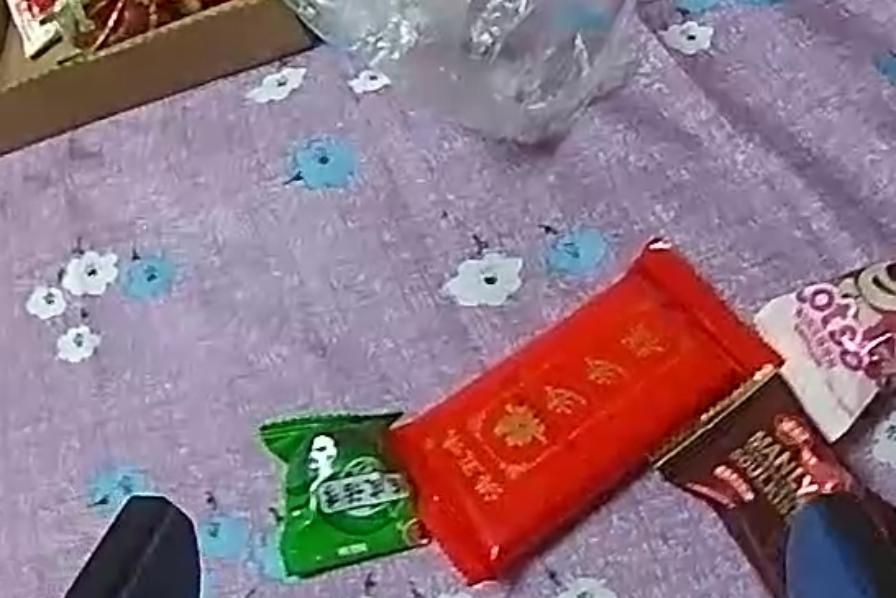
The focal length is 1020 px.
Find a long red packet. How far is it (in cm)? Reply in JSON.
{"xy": [580, 411], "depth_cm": 29.2}
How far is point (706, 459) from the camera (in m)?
0.276
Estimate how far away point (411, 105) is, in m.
0.403
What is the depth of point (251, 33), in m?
0.436
